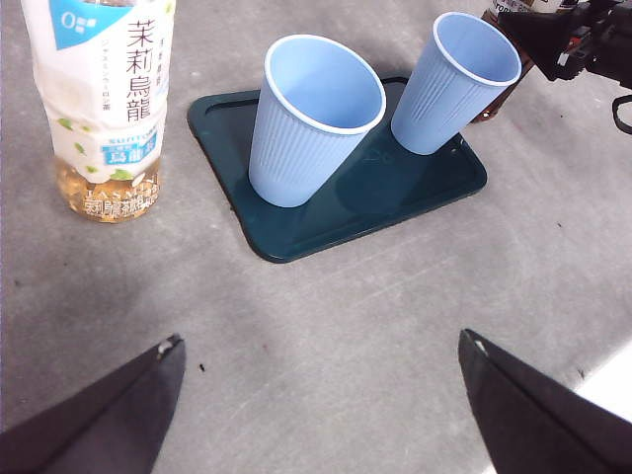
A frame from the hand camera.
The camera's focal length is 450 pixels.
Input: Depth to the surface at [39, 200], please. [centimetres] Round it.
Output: 30 cm
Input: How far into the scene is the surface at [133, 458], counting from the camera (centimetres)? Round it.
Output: 10 cm
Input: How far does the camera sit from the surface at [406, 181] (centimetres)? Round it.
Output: 42 cm
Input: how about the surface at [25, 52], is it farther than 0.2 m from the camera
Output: yes
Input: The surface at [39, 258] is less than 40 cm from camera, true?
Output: yes
